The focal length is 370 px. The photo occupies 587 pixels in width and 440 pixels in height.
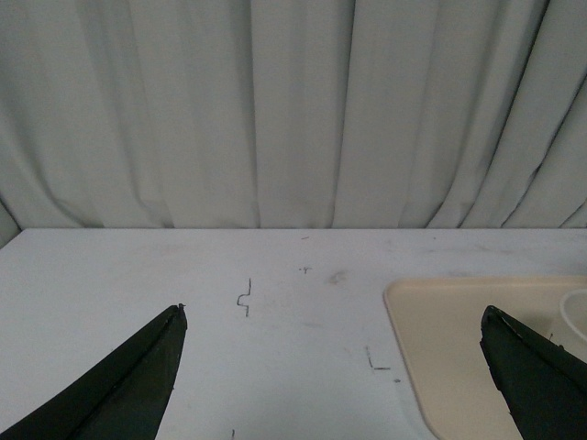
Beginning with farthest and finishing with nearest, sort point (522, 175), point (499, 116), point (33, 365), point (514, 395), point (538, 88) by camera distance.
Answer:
point (522, 175), point (499, 116), point (538, 88), point (33, 365), point (514, 395)

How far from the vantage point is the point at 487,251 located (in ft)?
1.844

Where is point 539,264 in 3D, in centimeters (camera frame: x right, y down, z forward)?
(36.4, 5.8, 53.6)

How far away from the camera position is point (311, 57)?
44.5 cm

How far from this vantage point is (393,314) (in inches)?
17.38

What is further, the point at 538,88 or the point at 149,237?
the point at 149,237

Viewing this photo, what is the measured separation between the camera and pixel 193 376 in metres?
0.373

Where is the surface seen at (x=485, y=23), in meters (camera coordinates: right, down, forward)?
(0.231, -0.242, 0.434)

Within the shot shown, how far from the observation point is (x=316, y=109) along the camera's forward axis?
1.585 feet

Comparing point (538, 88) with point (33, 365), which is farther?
point (538, 88)

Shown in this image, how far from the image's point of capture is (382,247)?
0.569 m

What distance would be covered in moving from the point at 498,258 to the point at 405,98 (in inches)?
10.99

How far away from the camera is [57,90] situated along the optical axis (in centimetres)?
46.6

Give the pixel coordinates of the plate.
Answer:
(459,348)

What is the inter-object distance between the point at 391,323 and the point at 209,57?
1.283ft

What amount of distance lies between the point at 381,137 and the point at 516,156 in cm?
20.2

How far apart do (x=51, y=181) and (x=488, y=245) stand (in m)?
0.690

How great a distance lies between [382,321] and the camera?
0.439 m
